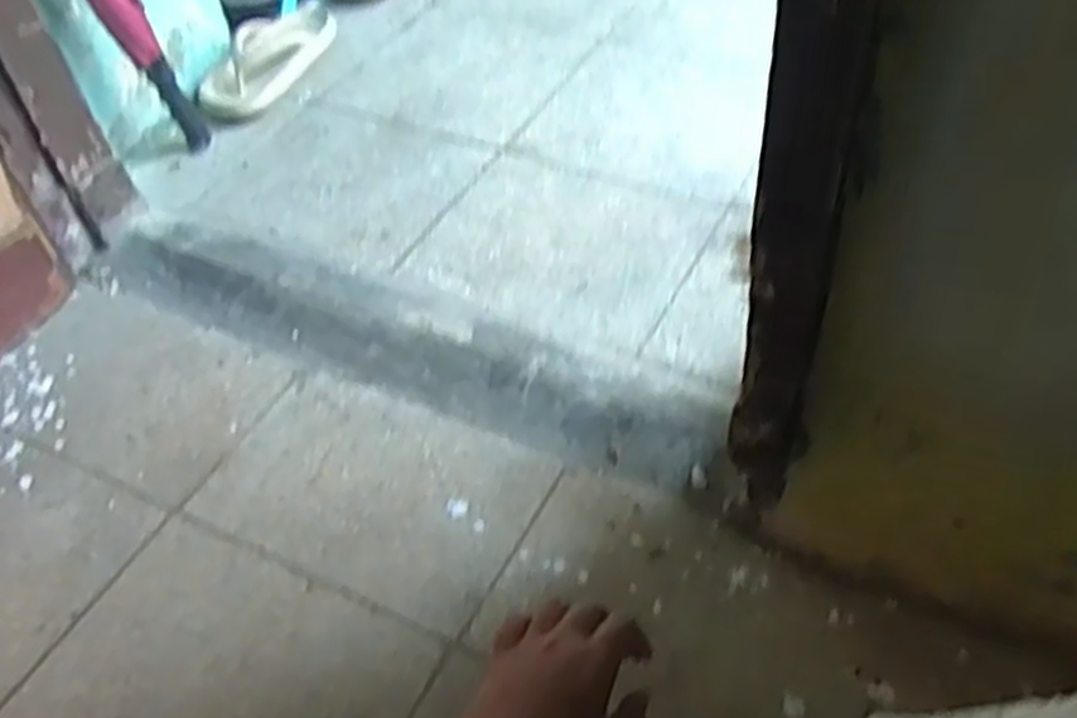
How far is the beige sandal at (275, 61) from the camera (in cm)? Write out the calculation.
Edges: (207, 113), (320, 0)
Real size ~ 22.9 cm
Size in the image = sqrt((320 - 207)**2 + (113 - 0)**2) = 160 px
Focal length ~ 940 px
Depth = focal length * real size / size in the image = 940 * 22.9 / 160 = 134.5 cm
